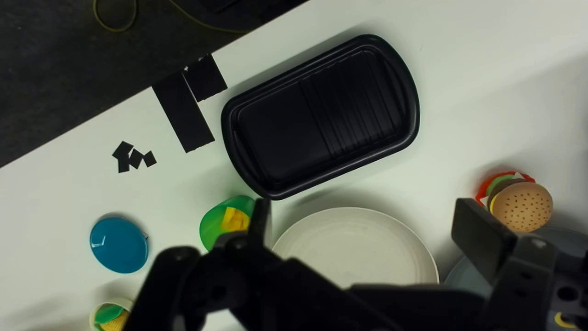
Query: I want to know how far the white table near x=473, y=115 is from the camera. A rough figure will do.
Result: 0.44 metres
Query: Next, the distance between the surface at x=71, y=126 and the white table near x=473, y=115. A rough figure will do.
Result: 1.42 metres
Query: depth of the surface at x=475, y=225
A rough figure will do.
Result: 0.14 metres
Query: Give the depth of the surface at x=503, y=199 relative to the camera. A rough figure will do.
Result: 0.42 metres
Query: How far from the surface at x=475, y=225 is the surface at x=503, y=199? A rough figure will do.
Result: 0.33 metres
